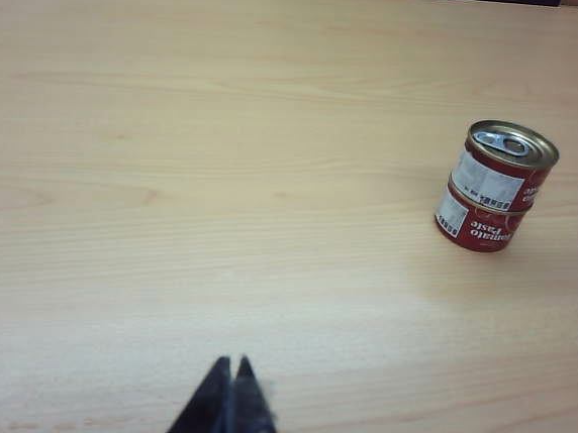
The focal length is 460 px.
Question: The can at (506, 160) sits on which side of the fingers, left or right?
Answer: right

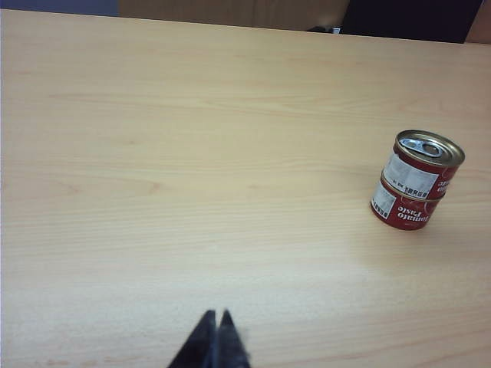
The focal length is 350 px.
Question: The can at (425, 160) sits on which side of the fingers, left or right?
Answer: right

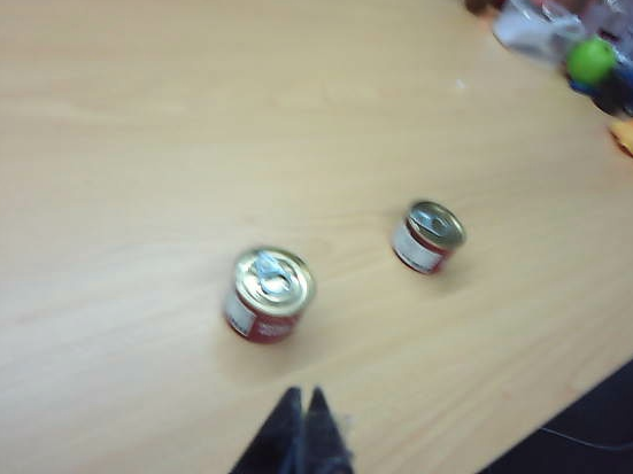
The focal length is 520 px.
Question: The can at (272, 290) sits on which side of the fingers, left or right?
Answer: left

